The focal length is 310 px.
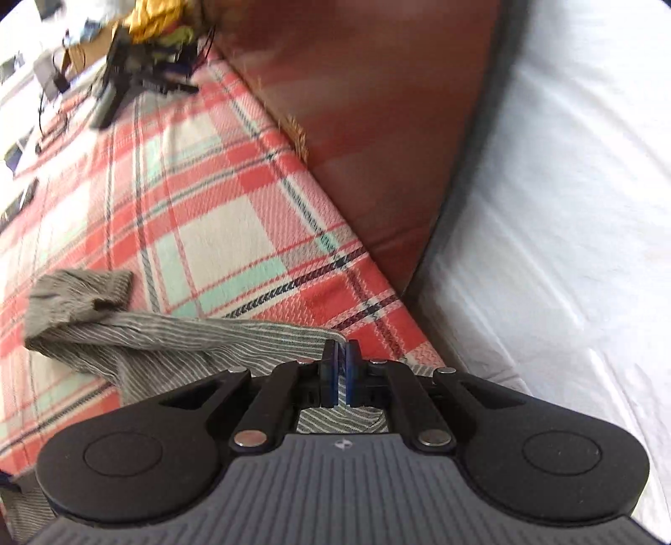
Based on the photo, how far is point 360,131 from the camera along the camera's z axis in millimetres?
175

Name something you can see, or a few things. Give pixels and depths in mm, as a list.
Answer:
- white brick-pattern wall [565, 209]: 97 mm
- dark wooden headboard [377, 105]: 146 mm
- striped shirt [167, 340]: 194 mm
- cuff [79, 293]: 201 mm

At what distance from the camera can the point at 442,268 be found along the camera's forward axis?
205 mm

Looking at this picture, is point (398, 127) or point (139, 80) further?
point (139, 80)

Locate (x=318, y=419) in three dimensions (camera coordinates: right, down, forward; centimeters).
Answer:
(-1.3, 8.5, 17.7)

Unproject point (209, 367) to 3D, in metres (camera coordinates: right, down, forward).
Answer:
(-0.087, 0.060, 0.192)

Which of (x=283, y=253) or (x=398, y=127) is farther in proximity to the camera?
(x=283, y=253)

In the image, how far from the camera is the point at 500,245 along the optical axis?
143mm

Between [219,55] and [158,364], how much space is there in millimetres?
520

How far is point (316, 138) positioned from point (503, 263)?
0.564 feet

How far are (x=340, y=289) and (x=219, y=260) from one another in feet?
0.329

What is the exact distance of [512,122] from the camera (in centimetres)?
10.0

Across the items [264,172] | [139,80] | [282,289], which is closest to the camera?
[282,289]

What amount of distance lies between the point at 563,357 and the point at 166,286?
278mm

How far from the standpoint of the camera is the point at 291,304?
0.718 feet

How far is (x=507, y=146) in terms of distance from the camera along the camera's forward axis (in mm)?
110

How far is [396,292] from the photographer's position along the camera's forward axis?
225mm

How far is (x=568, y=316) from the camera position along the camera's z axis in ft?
0.383
